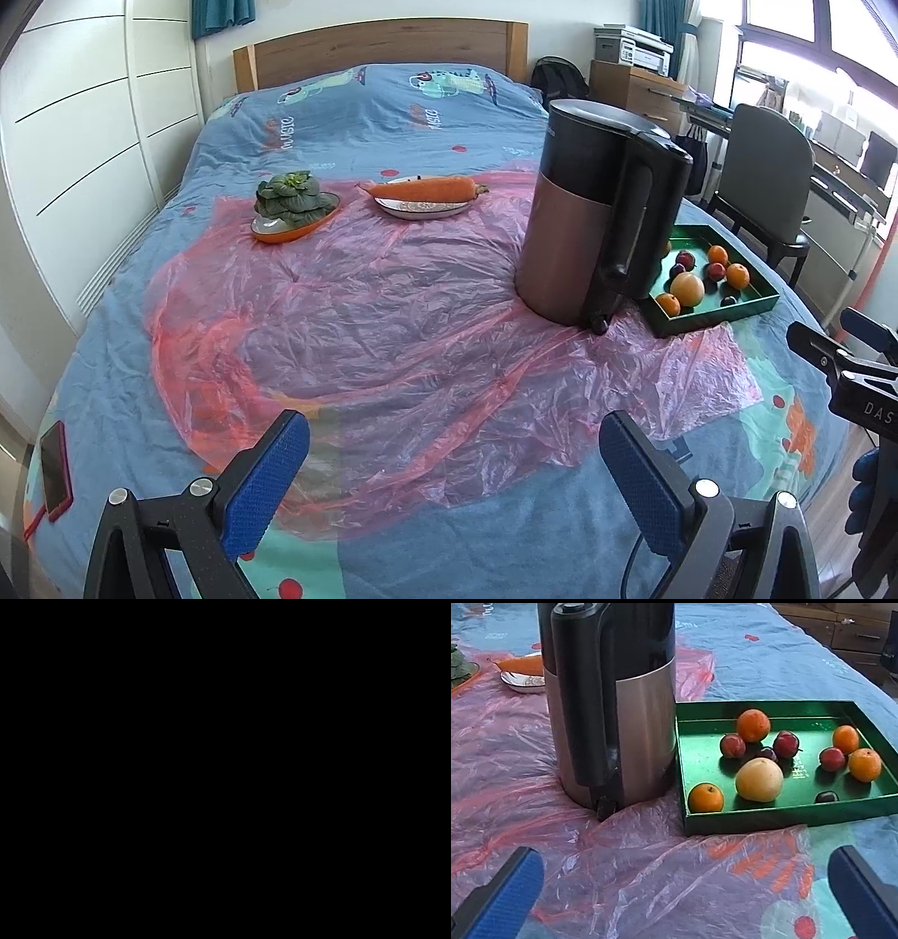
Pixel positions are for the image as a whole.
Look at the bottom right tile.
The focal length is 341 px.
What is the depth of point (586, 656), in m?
0.20
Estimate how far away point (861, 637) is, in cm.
164.7
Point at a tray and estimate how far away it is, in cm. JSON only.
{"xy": [806, 815], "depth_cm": 32.8}
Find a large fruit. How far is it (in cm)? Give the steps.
Location: (759, 780)
Opposite edges: (734, 780), (783, 780)
Apparent size = 783 - 734 = 49 px
Actual size ≈ 5.3 cm
Distance from the camera = focal length × actual size / apparent size = 341 × 5.3 / 49 = 36.9 cm
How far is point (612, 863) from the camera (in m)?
0.29
